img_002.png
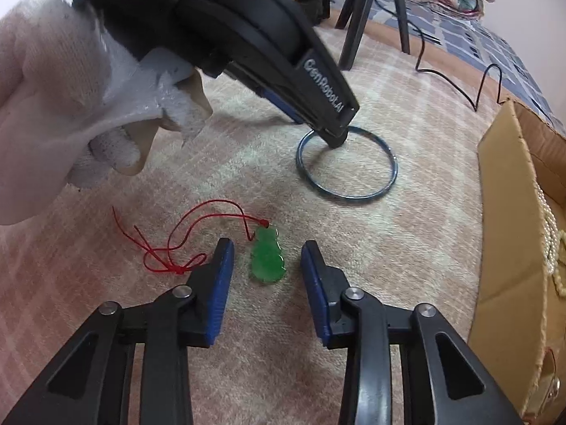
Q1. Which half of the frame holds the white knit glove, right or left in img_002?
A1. left

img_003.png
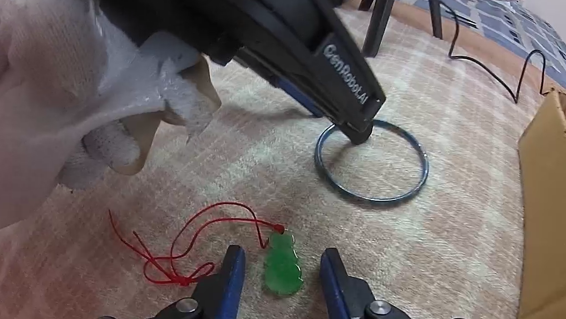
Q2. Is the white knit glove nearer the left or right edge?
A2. left

